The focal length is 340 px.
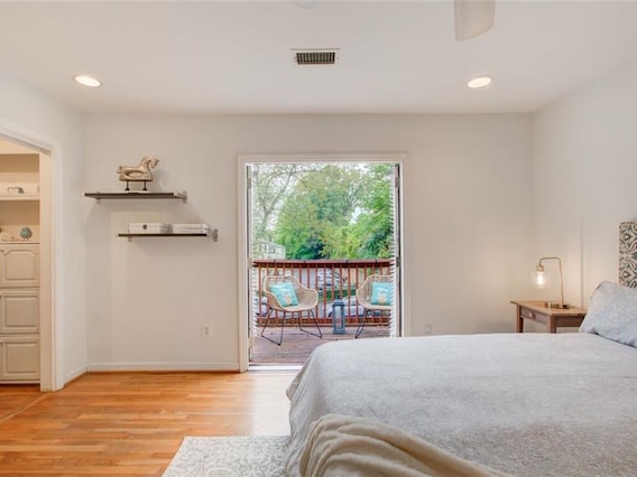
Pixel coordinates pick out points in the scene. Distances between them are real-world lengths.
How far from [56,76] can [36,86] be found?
0.33 metres

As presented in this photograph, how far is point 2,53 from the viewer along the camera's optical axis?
2137mm

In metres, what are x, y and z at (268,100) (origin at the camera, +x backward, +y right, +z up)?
(-2.91, -0.43, 1.18)

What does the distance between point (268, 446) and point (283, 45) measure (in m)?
2.42

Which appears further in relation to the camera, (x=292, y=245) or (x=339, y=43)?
(x=292, y=245)

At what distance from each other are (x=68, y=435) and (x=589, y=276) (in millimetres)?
3890

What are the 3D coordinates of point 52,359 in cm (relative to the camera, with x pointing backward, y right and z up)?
(-283, -224, -102)

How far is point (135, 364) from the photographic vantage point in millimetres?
3245

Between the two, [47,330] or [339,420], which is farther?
[47,330]

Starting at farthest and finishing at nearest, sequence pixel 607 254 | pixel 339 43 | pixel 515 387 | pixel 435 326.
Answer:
pixel 435 326, pixel 607 254, pixel 339 43, pixel 515 387

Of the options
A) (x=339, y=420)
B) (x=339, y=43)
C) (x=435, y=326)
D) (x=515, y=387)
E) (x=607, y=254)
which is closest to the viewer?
(x=339, y=420)

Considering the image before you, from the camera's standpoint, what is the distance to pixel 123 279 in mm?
3258

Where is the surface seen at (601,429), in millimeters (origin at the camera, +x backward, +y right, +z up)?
(-1058, 854, -577)

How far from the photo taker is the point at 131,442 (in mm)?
2097

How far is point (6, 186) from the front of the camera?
304 cm

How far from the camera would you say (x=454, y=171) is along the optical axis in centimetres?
335

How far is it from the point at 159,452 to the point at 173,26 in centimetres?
245

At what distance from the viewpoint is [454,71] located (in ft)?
8.06

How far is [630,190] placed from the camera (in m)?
2.35

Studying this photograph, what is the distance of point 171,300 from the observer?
3.27 metres

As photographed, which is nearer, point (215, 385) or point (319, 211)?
point (215, 385)

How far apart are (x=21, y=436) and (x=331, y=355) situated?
84.1 inches

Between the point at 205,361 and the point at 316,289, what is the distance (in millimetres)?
2393
